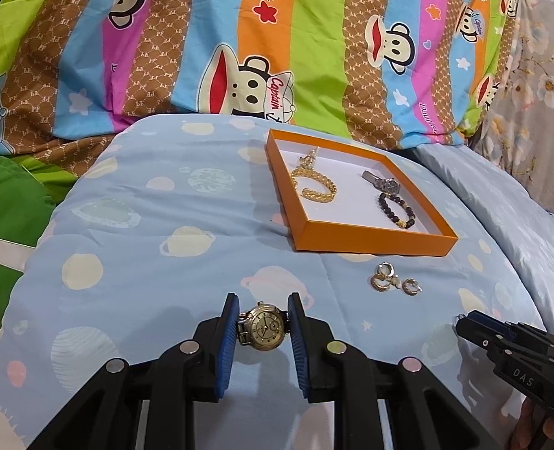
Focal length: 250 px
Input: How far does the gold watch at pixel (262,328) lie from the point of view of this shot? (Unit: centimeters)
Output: 10.6 cm
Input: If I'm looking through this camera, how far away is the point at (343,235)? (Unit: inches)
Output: 8.1 in
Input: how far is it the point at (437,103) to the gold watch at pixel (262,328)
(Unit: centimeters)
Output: 93.6 cm
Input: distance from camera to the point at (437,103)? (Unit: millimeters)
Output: 671 mm
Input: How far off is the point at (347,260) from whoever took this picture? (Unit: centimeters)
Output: 21.6 cm
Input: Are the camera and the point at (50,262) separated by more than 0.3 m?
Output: No
